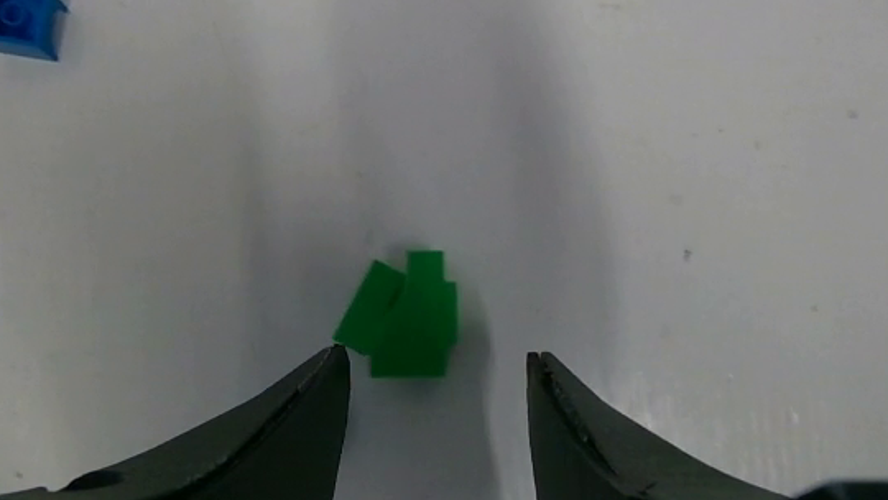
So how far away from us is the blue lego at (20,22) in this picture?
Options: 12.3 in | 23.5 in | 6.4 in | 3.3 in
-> 6.4 in
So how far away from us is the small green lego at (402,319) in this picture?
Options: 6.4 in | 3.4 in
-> 6.4 in
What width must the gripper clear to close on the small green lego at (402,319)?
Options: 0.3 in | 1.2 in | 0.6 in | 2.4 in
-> 1.2 in
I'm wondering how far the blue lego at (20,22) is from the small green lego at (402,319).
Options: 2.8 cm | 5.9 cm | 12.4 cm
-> 12.4 cm
